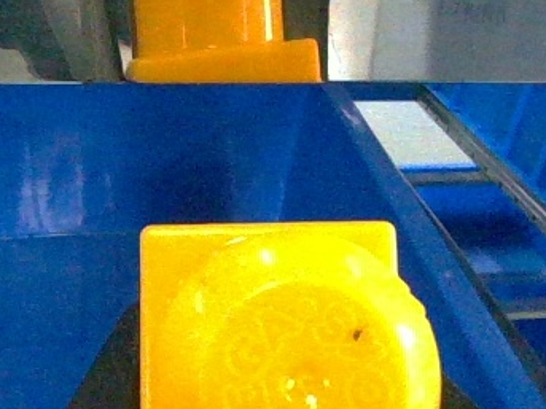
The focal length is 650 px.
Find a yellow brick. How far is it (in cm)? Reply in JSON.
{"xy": [280, 401], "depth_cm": 6.3}
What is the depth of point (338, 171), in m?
0.465
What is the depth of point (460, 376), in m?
0.302
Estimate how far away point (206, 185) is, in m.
0.583
